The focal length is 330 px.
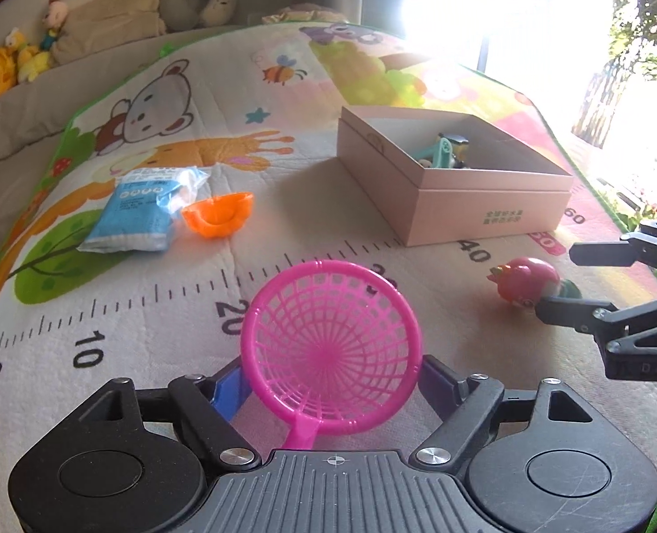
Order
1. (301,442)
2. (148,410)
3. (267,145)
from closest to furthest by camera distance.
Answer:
(148,410), (301,442), (267,145)

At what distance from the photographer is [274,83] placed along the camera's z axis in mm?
546

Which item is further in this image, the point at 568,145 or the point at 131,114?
the point at 568,145

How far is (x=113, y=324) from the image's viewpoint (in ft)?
0.60

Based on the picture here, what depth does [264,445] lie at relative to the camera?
139mm

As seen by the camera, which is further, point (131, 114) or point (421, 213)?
point (131, 114)

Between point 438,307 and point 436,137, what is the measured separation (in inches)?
11.41

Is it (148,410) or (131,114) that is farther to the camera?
(131,114)

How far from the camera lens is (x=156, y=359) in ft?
0.56

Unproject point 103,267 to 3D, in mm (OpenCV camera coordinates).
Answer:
(-184, -1, 227)

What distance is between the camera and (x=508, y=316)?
0.21 metres

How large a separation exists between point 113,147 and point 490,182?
0.68 metres

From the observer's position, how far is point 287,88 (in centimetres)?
54.3

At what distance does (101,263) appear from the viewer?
23.0 cm

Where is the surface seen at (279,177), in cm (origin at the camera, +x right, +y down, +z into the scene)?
(-5.3, -9.8, 35.2)

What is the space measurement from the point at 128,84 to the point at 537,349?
34.80 inches

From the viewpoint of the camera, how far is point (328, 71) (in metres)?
0.54

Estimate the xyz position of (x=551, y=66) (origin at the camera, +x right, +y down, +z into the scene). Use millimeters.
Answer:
(1489, -1373, 1555)

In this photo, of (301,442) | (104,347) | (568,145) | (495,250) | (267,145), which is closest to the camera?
(301,442)

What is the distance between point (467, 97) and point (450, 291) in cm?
47.3

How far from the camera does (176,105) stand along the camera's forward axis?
0.57 m

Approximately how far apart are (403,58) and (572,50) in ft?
5.95

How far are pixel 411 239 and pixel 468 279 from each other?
0.06 meters
